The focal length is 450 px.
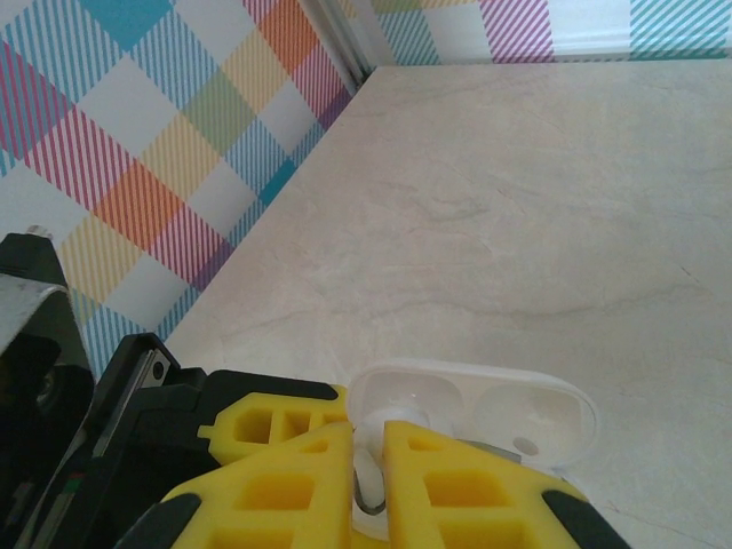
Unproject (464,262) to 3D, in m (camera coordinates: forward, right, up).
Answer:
(0.459, 0.106, 0.014)

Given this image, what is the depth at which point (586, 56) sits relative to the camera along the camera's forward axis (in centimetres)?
54.6

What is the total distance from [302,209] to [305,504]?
0.58m

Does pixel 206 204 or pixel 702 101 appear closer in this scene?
pixel 702 101

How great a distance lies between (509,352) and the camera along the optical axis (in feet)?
1.27

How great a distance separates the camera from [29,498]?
0.328 feet

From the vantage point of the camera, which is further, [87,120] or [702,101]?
[87,120]

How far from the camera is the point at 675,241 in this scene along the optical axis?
374mm

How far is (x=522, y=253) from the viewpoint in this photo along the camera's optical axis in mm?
435

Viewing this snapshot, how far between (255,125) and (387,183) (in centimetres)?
24.9

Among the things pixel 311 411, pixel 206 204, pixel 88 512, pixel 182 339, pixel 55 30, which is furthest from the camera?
pixel 206 204

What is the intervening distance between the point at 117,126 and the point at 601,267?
558 mm

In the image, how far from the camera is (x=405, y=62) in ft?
2.37

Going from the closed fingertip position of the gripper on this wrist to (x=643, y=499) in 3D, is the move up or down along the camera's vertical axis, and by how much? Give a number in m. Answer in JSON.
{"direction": "down", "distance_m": 0.112}

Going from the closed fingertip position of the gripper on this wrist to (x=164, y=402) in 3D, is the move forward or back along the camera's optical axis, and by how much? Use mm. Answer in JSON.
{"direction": "forward", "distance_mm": 33}

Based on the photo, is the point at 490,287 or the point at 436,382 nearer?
the point at 436,382

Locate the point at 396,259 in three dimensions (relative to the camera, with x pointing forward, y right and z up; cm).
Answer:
(50.2, 4.0, 1.9)

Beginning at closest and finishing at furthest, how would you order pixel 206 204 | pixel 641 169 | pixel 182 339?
1. pixel 641 169
2. pixel 182 339
3. pixel 206 204

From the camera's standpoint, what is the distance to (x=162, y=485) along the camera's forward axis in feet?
0.41

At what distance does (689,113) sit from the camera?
43.5 centimetres

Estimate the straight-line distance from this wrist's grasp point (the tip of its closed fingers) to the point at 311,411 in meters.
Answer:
0.04

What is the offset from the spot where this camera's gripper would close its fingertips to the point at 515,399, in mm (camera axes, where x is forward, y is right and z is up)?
(14, 35, 6)

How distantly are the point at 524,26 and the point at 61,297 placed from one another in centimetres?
63.2

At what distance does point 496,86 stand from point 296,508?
0.62m

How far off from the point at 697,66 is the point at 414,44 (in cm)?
37.2

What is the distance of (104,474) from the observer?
0.360 ft

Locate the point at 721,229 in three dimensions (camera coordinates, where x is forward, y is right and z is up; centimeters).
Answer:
(36.3, 29.4, 3.8)
